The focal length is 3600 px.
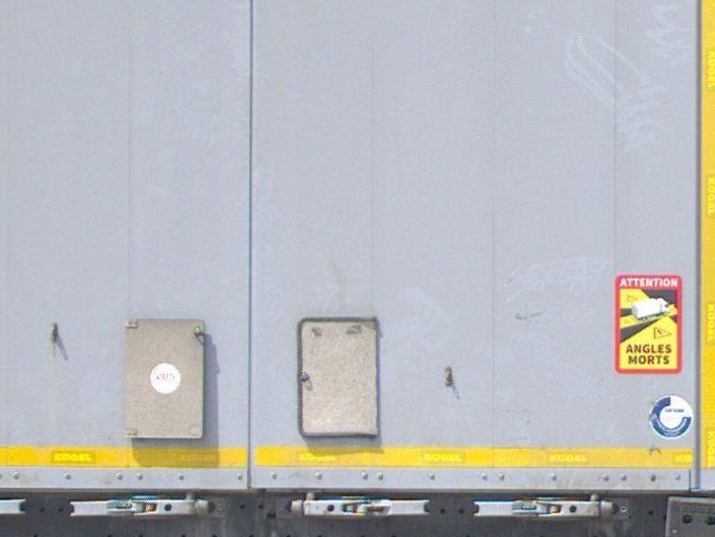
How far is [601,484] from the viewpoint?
9.13 m

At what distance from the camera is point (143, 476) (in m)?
9.18

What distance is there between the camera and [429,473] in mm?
9103

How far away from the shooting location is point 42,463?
920cm

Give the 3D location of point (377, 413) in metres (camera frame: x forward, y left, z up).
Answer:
(9.41, -0.05, -0.38)

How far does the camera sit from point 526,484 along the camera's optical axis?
9.18m

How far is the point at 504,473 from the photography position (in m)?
9.11

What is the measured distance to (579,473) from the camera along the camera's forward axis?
911cm

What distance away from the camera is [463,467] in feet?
29.9

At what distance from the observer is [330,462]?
9.12 meters
